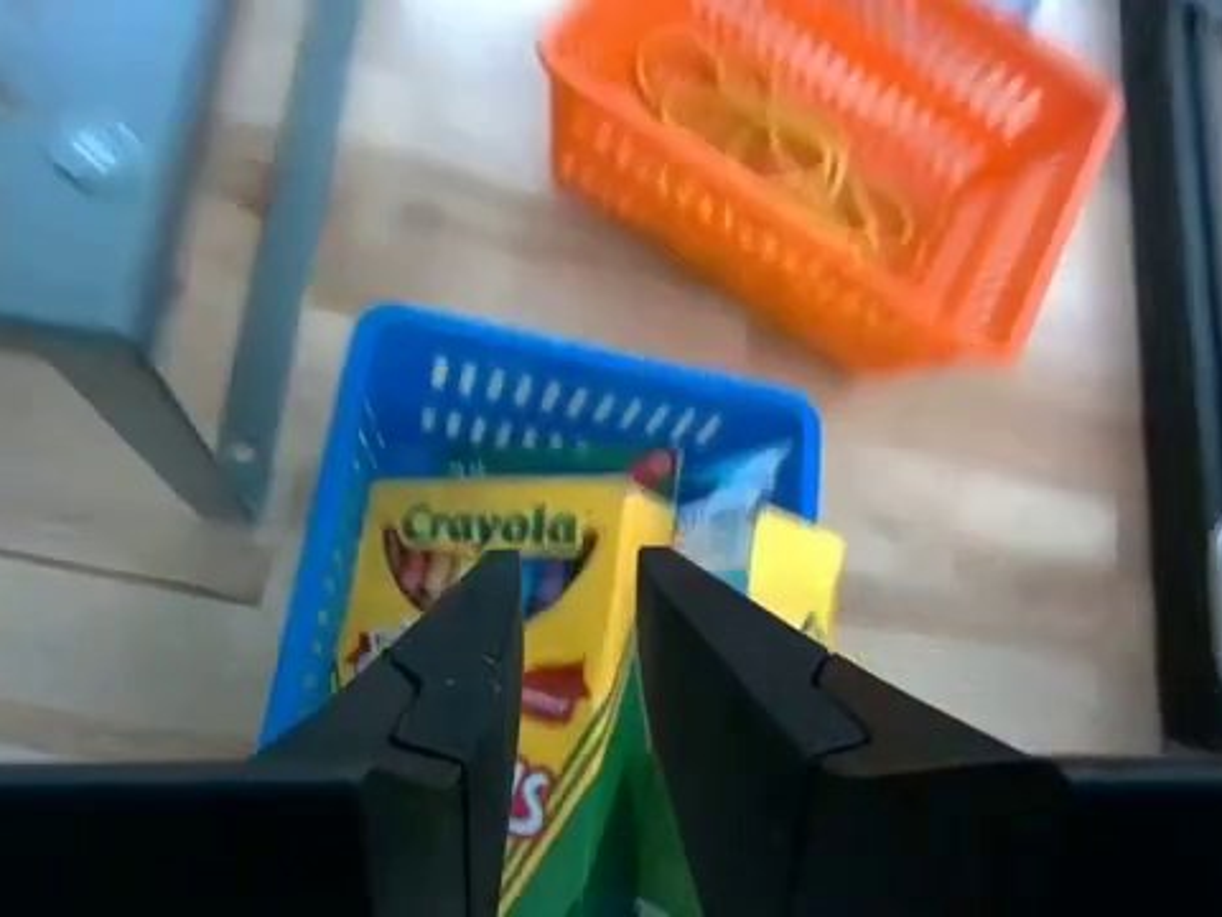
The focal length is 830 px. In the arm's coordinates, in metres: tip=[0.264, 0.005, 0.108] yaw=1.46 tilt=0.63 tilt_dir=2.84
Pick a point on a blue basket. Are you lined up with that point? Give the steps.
Blue basket: at (469, 419)
Where the gripper would land if it went straight down: (491, 638)
Gap right in the image: about -0.010 m
Gap up in the image: about 0.055 m
Image right, in the arm's axes = (cos(yaw), sin(yaw)) = (cos(1.46), sin(1.46)) = (0.111, 0.994)
Image up, in the arm's axes = (-sin(yaw), cos(yaw)) = (-0.994, 0.111)
Move = gap right * image right + gap up * image up = -0.010 * (0.111, 0.994) + 0.055 * (-0.994, 0.111) = (-0.056, -0.004) m
Goal = tip + move = (0.264, 0.005) + (-0.056, -0.004) = (0.208, 0.001) m
Length of the move = sqrt((-0.056)^2 + (-0.004)^2) = 0.056 m
Lined up (within 0.02 m)? 0.056 >= 0.02, so no
